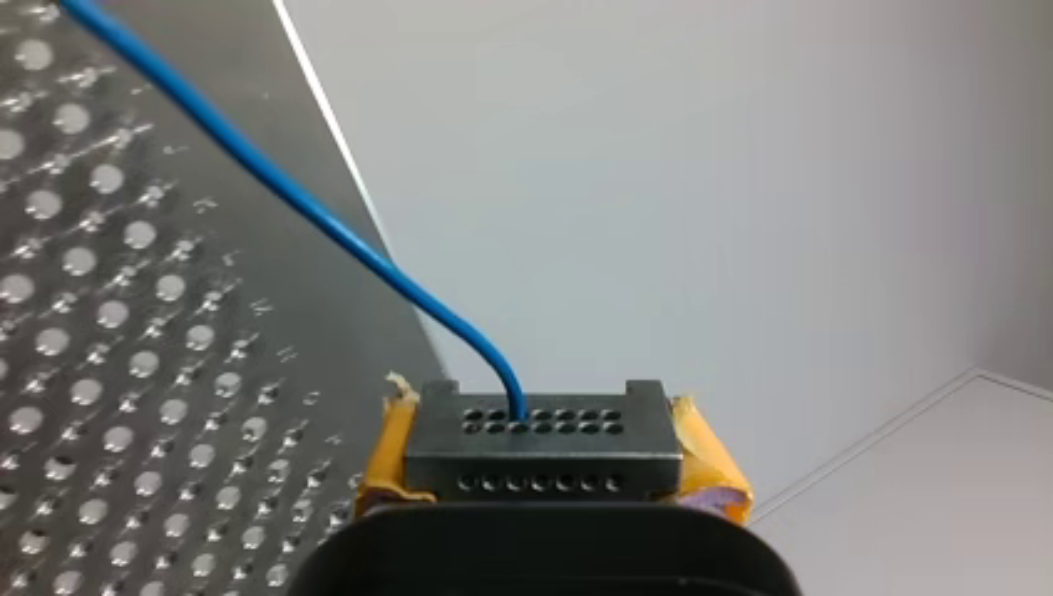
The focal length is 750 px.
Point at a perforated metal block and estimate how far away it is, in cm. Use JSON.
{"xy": [594, 448], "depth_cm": 11.0}
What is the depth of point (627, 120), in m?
1.02
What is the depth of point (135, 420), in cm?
26.3
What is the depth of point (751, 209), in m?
1.16
